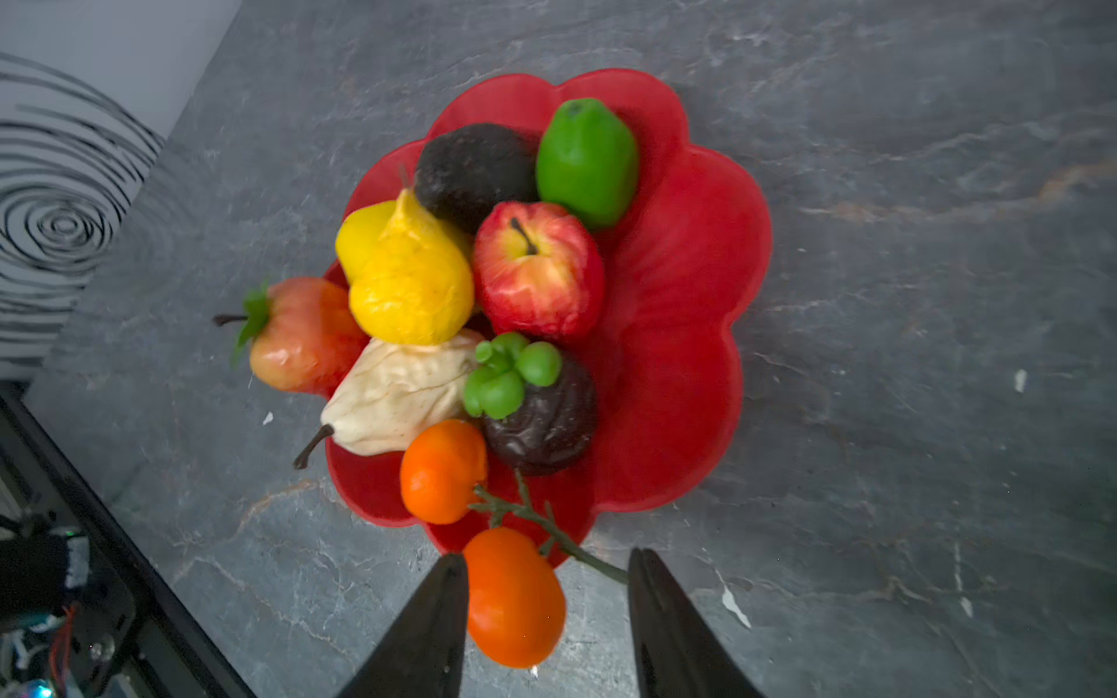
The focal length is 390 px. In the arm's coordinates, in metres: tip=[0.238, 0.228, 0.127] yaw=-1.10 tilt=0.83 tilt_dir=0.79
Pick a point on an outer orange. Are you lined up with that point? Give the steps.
Outer orange: at (513, 598)
Going straight down, the gripper lands at: (618, 521)
Error right in the image ≈ -0.021 m
Error up in the image ≈ -0.015 m
Image right, in the arm's axes = (cos(yaw), sin(yaw)) = (cos(-1.10), sin(-1.10)) = (0.454, -0.891)
Image up, in the arm's axes = (-sin(yaw), cos(yaw)) = (0.891, 0.454)
Move = error right × image right + error up × image up = -0.021 × (0.454, -0.891) + (-0.015) × (0.891, 0.454) = (-0.023, 0.012) m
New position = tip + move = (0.238, 0.228) + (-0.023, 0.012) = (0.215, 0.240) m
Length of the move = √((-0.023)² + 0.012²) = 0.026 m
Lined up (within 0.02 m)? 0.026 ≥ 0.02, so no
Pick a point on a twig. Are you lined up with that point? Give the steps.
Twig: at (544, 525)
Going straight down, the gripper lands at: (618, 521)
Error right in the image ≈ -0.021 m
Error up in the image ≈ 0.003 m
Image right, in the arm's axes = (cos(yaw), sin(yaw)) = (cos(-1.10), sin(-1.10)) = (0.454, -0.891)
Image up, in the arm's axes = (-sin(yaw), cos(yaw)) = (0.891, 0.454)
Move = error right × image right + error up × image up = -0.021 × (0.454, -0.891) + 0.003 × (0.891, 0.454) = (-0.007, 0.020) m
New position = tip + move = (0.238, 0.228) + (-0.007, 0.020) = (0.231, 0.248) m
Length of the move = √((-0.007)² + 0.020²) = 0.021 m
Lined up (within 0.02 m)? 0.021 ≥ 0.02, so no
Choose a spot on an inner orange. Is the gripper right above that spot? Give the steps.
Inner orange: at (443, 472)
Going straight down, the gripper lands at: (618, 521)
Error right in the image ≈ -0.063 m
Error up in the image ≈ 0.023 m
Image right, in the arm's axes = (cos(yaw), sin(yaw)) = (cos(-1.10), sin(-1.10)) = (0.454, -0.891)
Image up, in the arm's axes = (-sin(yaw), cos(yaw)) = (0.891, 0.454)
Move = error right × image right + error up × image up = -0.063 × (0.454, -0.891) + 0.023 × (0.891, 0.454) = (-0.008, 0.067) m
New position = tip + move = (0.238, 0.228) + (-0.008, 0.067) = (0.230, 0.295) m
Length of the move = √((-0.008)² + 0.067²) = 0.067 m
Lined up (within 0.02 m)? 0.067 ≥ 0.02, so no
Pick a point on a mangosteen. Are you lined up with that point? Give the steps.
Mangosteen: at (547, 416)
Going straight down, the gripper lands at: (618, 521)
Error right in the image ≈ -0.019 m
Error up in the image ≈ 0.044 m
Image right, in the arm's axes = (cos(yaw), sin(yaw)) = (cos(-1.10), sin(-1.10)) = (0.454, -0.891)
Image up, in the arm's axes = (-sin(yaw), cos(yaw)) = (0.891, 0.454)
Move = error right × image right + error up × image up = -0.019 × (0.454, -0.891) + 0.044 × (0.891, 0.454) = (0.031, 0.037) m
New position = tip + move = (0.238, 0.228) + (0.031, 0.037) = (0.269, 0.265) m
Length of the move = √(0.031² + 0.037²) = 0.048 m
Lined up (within 0.02 m)? 0.048 ≥ 0.02, so no
